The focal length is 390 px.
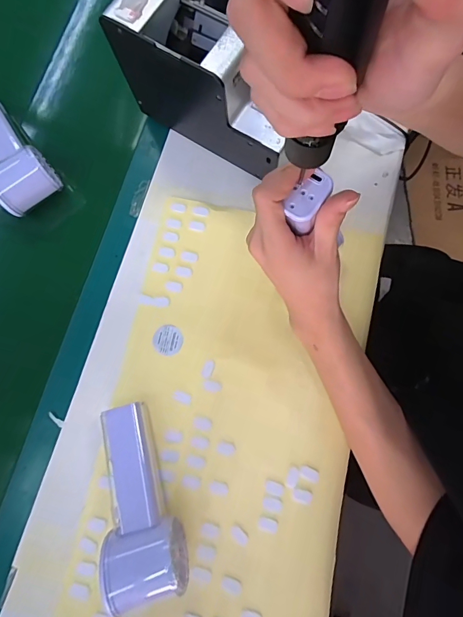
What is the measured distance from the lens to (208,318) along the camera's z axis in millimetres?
406

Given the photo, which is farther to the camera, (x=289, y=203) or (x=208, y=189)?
(x=208, y=189)

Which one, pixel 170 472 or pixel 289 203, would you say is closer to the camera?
pixel 289 203

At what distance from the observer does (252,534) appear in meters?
0.381

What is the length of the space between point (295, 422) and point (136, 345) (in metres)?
0.172

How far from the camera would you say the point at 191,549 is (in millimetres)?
381

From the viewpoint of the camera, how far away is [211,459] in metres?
0.388

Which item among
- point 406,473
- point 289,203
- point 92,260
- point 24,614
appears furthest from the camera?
point 92,260

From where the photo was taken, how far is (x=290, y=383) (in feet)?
1.306

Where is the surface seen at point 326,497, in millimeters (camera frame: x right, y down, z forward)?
(86, 167, 380)

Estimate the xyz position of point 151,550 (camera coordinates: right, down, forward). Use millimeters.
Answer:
(-64, 191, 347)

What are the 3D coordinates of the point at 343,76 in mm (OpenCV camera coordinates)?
(40, -82, 126)

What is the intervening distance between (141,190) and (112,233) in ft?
0.190

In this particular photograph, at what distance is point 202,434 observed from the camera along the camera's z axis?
392 mm

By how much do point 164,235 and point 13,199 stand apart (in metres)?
0.159

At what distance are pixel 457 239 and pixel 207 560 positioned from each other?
1150 mm

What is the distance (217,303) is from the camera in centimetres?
40.9

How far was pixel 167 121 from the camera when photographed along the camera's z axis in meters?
0.419

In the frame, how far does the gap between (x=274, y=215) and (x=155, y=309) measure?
0.195 m

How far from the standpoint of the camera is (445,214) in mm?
1154

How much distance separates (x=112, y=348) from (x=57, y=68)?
14.37 inches

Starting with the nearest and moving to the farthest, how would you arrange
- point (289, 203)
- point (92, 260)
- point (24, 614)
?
point (289, 203) < point (24, 614) < point (92, 260)

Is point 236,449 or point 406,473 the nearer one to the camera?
point 406,473
